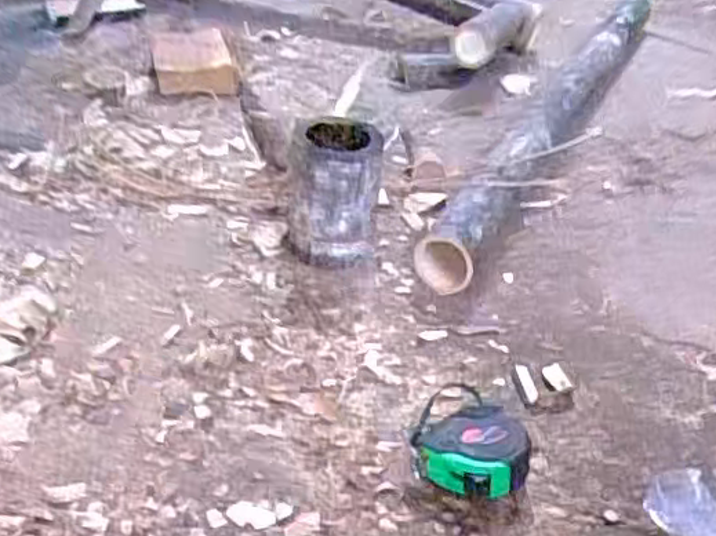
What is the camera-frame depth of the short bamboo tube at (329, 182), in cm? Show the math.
Edge pixels: (342, 117), (325, 264)
Real size across the line of sight ≈ 16.1 cm
Size in the image = √((342 - 325)² + (264 - 117)²) = 148 px
Focal length ≈ 860 px
Distance = focal length · real size / size in the image = 860 · 16.1 / 148 = 93.6 cm
